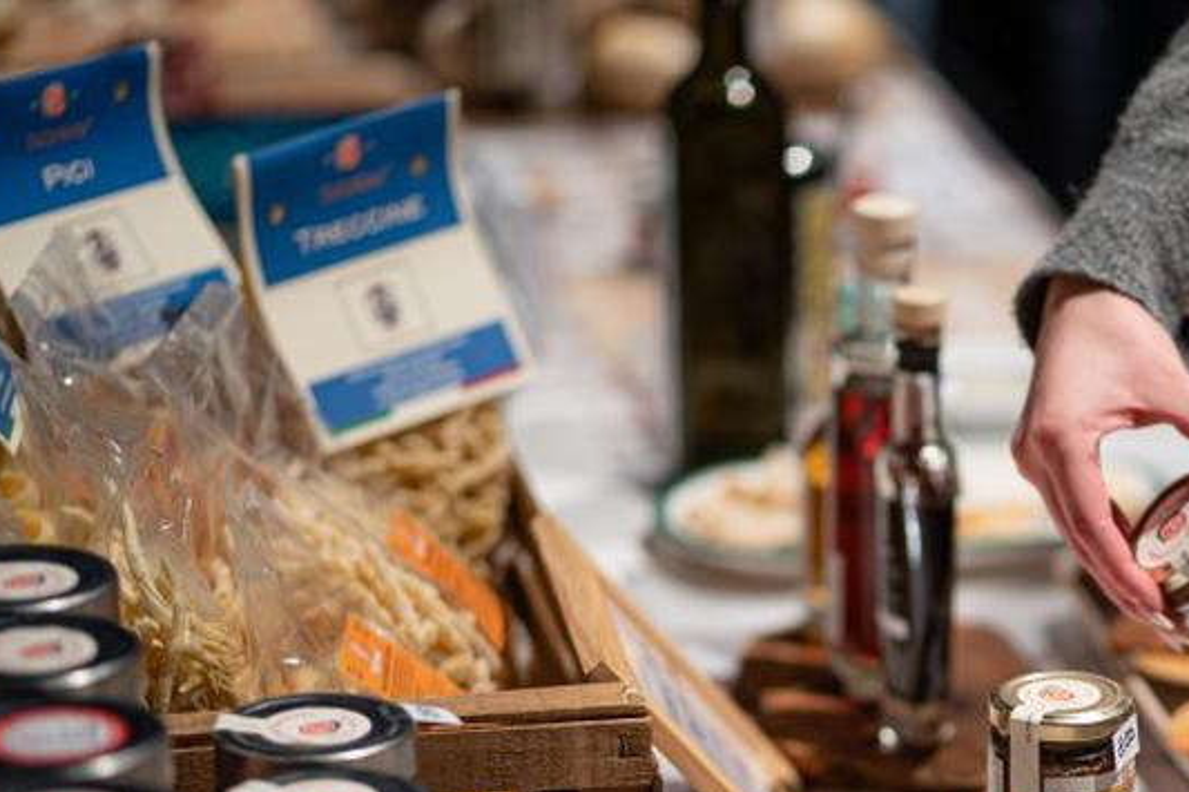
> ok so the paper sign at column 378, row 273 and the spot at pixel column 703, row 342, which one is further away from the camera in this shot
The spot at pixel column 703, row 342 is further away.
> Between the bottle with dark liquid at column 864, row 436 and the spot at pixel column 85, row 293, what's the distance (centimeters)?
32.6 centimeters
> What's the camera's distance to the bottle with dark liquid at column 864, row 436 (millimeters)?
Approximately 1732 millimeters.
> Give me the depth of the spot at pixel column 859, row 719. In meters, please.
1.743 meters from the camera.
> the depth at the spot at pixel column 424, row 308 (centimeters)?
173.0 centimeters or so.
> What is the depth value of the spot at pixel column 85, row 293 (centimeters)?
It's 160.6 centimeters away.
